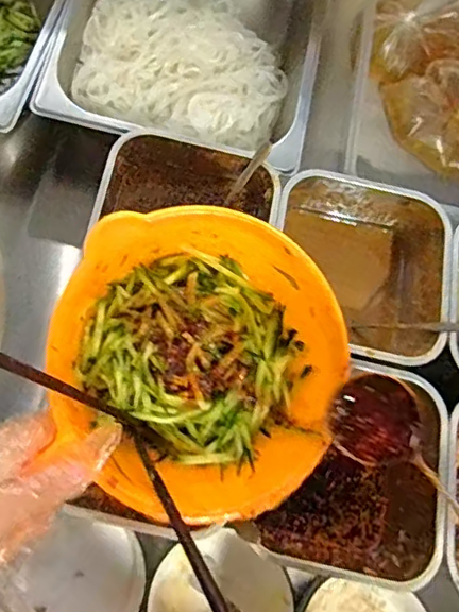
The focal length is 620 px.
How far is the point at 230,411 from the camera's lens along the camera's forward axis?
43.3 cm

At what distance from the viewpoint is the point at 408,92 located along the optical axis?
0.694m

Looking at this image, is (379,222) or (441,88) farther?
(441,88)

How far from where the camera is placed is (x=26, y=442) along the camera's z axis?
0.358 metres

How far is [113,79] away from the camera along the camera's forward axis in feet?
2.022

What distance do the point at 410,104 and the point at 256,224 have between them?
388 mm

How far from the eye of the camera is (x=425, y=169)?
72.4 cm

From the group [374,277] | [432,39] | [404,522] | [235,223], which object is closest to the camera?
[235,223]

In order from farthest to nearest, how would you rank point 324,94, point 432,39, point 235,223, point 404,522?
point 324,94 > point 432,39 > point 404,522 > point 235,223

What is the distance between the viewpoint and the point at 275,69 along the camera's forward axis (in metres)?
0.663

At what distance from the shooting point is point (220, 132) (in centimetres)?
62.0

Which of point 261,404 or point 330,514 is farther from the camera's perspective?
point 330,514

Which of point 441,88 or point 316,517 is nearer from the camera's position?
point 316,517

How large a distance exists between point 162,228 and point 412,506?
33.3 centimetres

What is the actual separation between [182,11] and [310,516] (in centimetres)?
51.2

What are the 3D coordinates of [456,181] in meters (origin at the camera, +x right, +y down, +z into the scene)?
(0.257, -0.146, 0.710)

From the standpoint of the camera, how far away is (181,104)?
615mm

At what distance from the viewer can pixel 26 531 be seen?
357 mm

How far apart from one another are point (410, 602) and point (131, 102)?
53.0 cm

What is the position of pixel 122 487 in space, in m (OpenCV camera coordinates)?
(-0.063, 0.102, 0.380)

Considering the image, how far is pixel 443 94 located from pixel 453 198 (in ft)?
0.388

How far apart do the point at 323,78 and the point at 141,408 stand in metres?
0.545

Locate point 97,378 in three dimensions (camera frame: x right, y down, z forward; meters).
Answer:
(-0.091, 0.047, 0.429)
